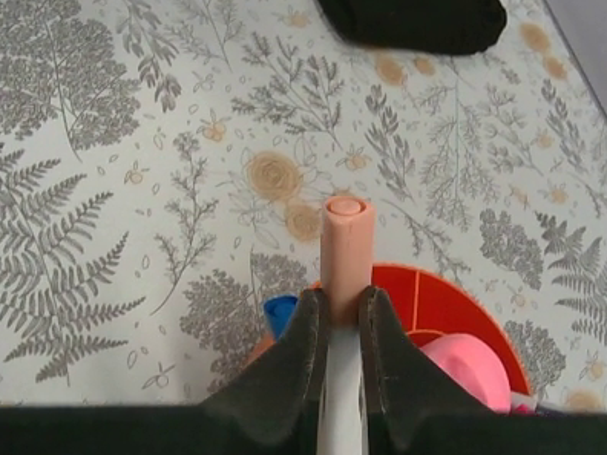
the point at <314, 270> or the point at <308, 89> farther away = the point at <308, 89>
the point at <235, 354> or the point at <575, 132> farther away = the point at <575, 132>
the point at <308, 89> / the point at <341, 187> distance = 0.09 m
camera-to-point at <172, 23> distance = 0.46 m
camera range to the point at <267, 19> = 0.50 m
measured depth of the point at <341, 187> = 0.45 m
